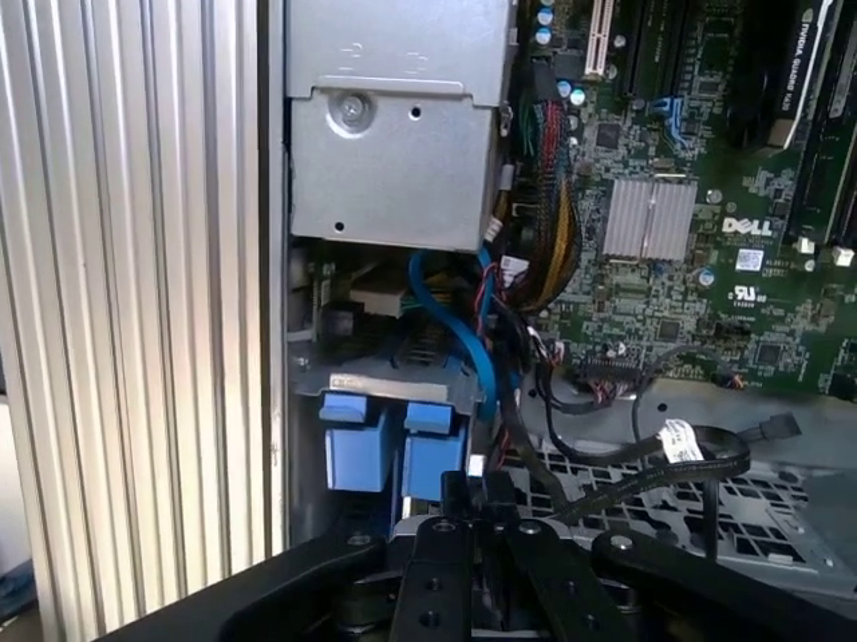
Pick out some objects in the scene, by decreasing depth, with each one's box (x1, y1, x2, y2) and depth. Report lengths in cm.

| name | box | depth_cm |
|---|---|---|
| corrugated metal panel | [0, 0, 283, 639] | 37.9 |
| black cable | [534, 360, 615, 416] | 32.6 |
| green motherboard | [540, 0, 857, 399] | 29.4 |
| black cable | [702, 479, 719, 562] | 25.7 |
| black cable | [491, 293, 533, 373] | 24.0 |
| multicolored wire bundle | [506, 102, 582, 313] | 23.0 |
| black cable | [495, 357, 569, 511] | 22.4 |
| black cable | [553, 425, 751, 524] | 18.5 |

